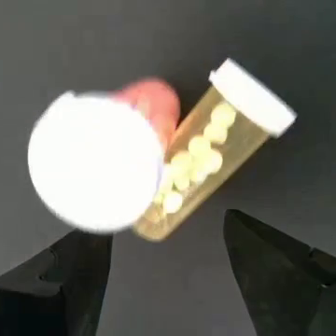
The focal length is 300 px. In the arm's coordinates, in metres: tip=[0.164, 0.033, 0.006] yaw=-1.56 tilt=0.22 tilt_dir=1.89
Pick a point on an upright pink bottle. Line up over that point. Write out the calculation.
Upright pink bottle: at (95, 161)
Going straight down, the gripper lands at: (167, 220)
Offset right in the image ≈ -0.011 m
Offset up in the image ≈ 0.039 m
Image right, in the arm's axes = (cos(yaw), sin(yaw)) = (cos(-1.56), sin(-1.56)) = (0.011, -1.000)
Image up, in the arm's axes = (-sin(yaw), cos(yaw)) = (1.000, 0.011)
Move = offset right × image right + offset up × image up = -0.011 × (0.011, -1.000) + 0.039 × (1.000, 0.011) = (0.039, 0.011) m
Target = tip + move = (0.164, 0.033) + (0.039, 0.011) = (0.203, 0.044) m
Distance to move = √(0.039² + 0.011²) = 0.041 m
Lined up already (within 0.02 m)? 0.041 ≥ 0.02, so no
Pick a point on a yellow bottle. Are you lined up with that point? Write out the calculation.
Yellow bottle: at (212, 154)
Going straight down, the gripper lands at: (167, 220)
Offset right in the image ≈ 0.013 m
Offset up in the image ≈ 0.027 m
Image right, in the arm's axes = (cos(yaw), sin(yaw)) = (cos(-1.56), sin(-1.56)) = (0.011, -1.000)
Image up, in the arm's axes = (-sin(yaw), cos(yaw)) = (1.000, 0.011)
Move = offset right × image right + offset up × image up = 0.013 × (0.011, -1.000) + 0.027 × (1.000, 0.011) = (0.027, -0.013) m
Target = tip + move = (0.164, 0.033) + (0.027, -0.013) = (0.191, 0.020) m
Distance to move = √(0.027² + (-0.013)²) = 0.030 m
Lined up (within 0.02 m)? 0.030 ≥ 0.02, so no
